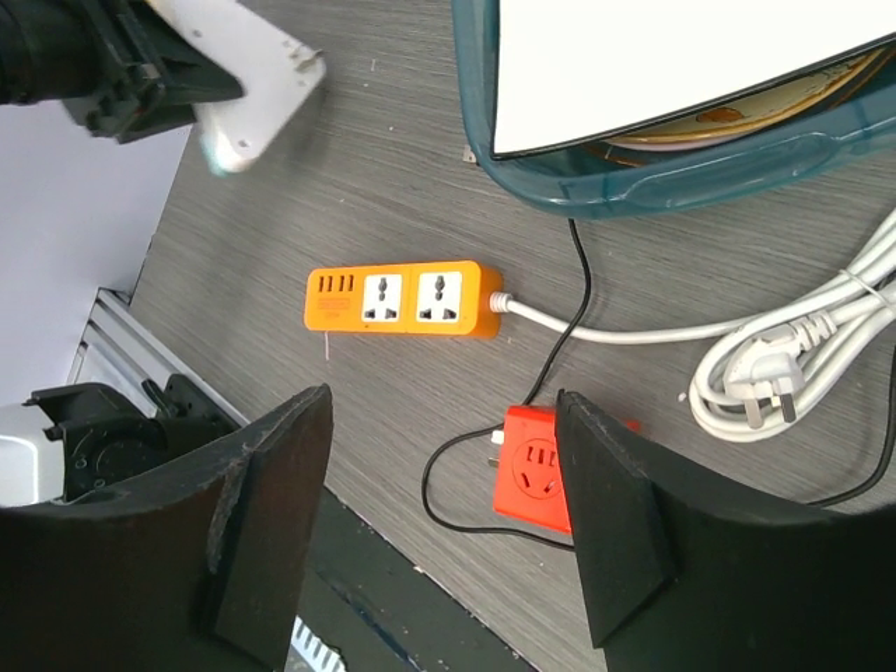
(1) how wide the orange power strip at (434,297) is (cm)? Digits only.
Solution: 4.9
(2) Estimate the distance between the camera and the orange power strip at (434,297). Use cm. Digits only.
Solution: 36.9
